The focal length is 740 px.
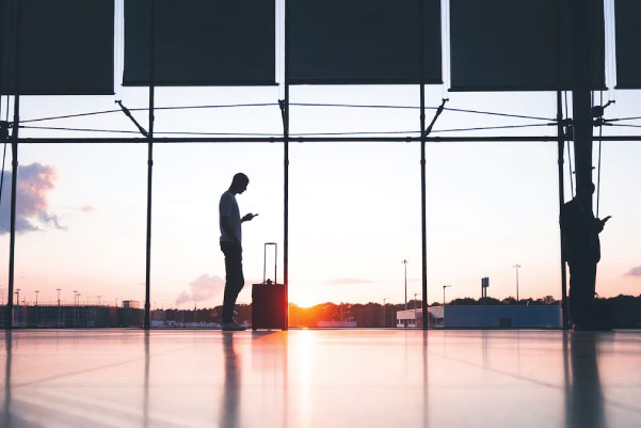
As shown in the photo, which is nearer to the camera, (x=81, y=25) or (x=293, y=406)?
(x=293, y=406)

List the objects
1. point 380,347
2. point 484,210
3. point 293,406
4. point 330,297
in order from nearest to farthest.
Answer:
1. point 293,406
2. point 380,347
3. point 484,210
4. point 330,297

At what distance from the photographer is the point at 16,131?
27.5ft

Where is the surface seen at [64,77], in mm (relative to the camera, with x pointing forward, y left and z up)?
(8617, 2983, 1591)

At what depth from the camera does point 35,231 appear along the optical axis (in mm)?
8391

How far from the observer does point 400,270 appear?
10891 mm

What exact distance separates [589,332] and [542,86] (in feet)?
10.2

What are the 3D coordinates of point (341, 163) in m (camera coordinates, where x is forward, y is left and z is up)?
(8.38, -0.24, 0.57)

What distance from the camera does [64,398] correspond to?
138 cm

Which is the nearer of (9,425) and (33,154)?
(9,425)

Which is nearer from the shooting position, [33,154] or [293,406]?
[293,406]

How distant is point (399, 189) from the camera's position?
8.41 m

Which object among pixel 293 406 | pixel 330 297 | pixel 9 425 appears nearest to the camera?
pixel 9 425

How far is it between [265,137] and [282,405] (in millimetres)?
6999

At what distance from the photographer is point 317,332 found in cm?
712

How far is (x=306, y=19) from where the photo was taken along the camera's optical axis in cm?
842

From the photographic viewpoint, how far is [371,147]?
27.2 feet

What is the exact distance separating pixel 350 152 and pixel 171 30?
254 cm

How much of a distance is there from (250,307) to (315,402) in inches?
231

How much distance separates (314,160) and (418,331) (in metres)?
2.17

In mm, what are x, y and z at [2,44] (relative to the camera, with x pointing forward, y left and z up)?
(8430, 3623, 1933)

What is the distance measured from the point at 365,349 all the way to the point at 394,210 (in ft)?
17.9

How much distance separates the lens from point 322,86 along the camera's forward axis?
8359mm
